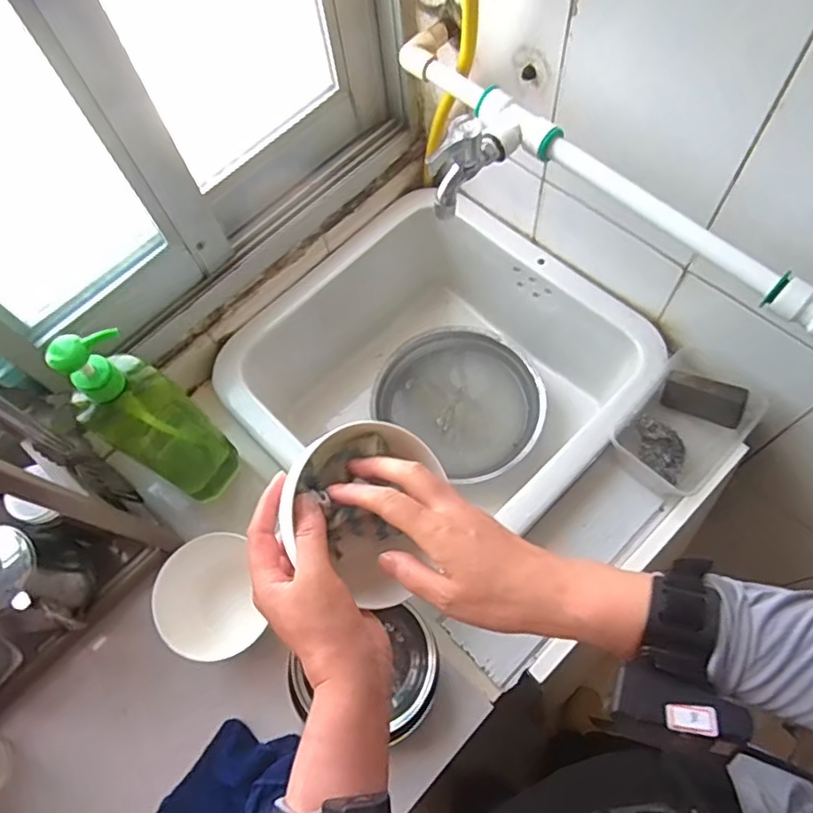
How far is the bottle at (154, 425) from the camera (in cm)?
61.0
